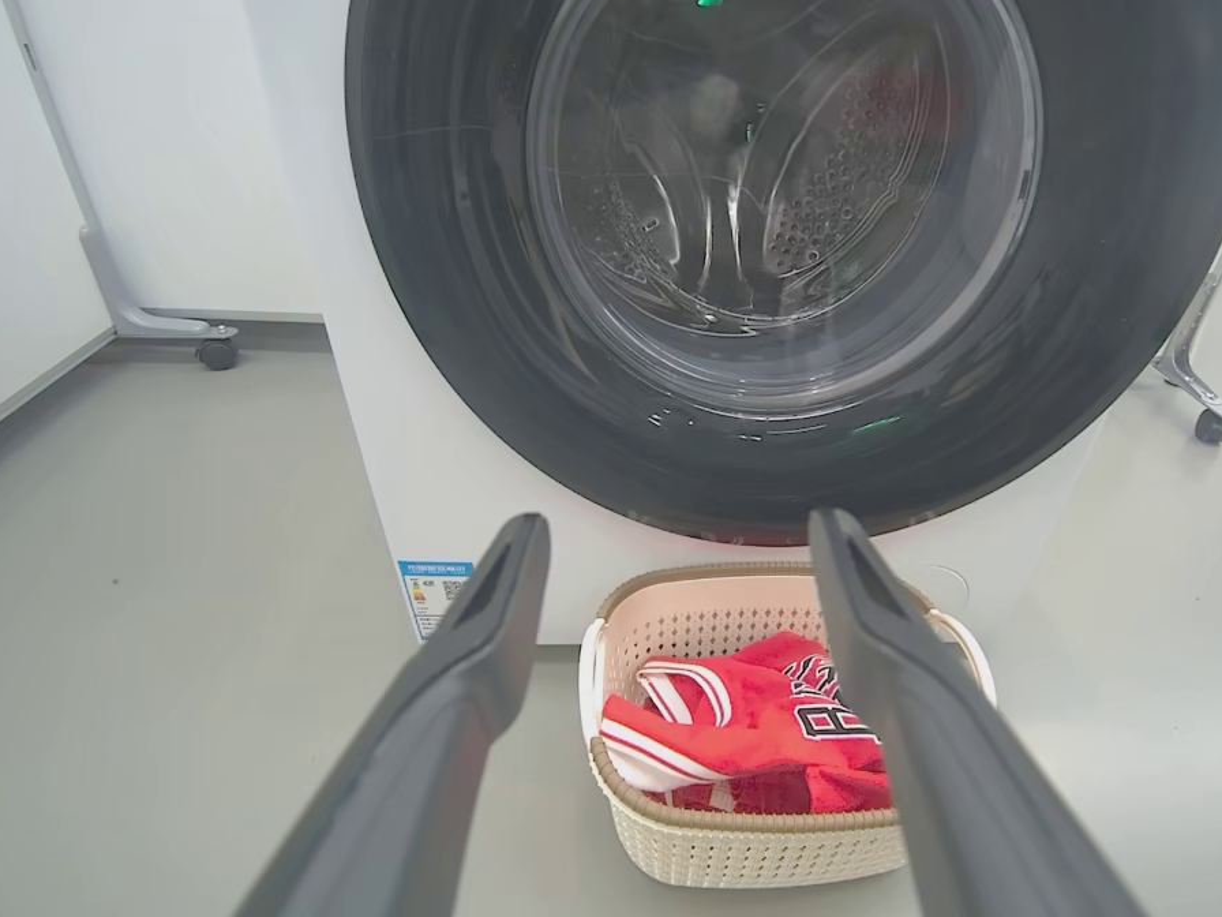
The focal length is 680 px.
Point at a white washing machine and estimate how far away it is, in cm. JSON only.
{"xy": [761, 198], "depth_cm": 45.3}
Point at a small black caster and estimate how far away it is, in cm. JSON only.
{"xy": [216, 352], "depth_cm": 106.2}
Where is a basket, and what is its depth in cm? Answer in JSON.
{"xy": [696, 612], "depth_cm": 56.3}
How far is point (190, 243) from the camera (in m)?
0.971
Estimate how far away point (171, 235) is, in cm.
96.2
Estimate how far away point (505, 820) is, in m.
0.501
